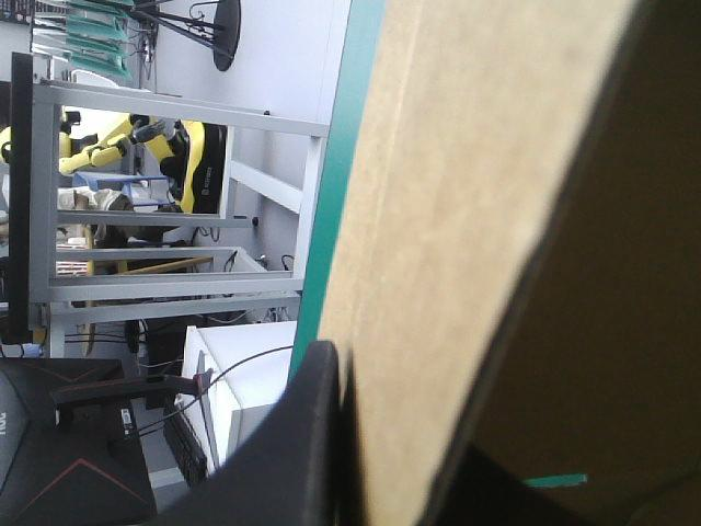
Prompt: I'd like the distance from the camera to pixel [286, 341]. Use a full sentence.
Response: In camera coordinates, pixel [286, 341] has a depth of 6.2 ft.

Prompt: What depth would a depth sensor at the camera report for pixel [174, 174]? Use a full sentence.
Response: Pixel [174, 174] is at a depth of 12.1 ft.

Prompt: Estimate the real-world distance between pixel [286, 341] and pixel [45, 141]. Use a full sentence.
Response: The direct distance between pixel [286, 341] and pixel [45, 141] works out to 3.4 ft.

Prompt: Estimate depth: pixel [341, 479]. Use a full sentence.
Response: In this image, the depth of pixel [341, 479] is roughly 0.3 ft.

Prompt: In this image, which is closer: pixel [38, 193] or pixel [203, 155]? Use a full sentence.
Response: In the comparison between pixel [38, 193] and pixel [203, 155], the closer to the camera is pixel [38, 193].

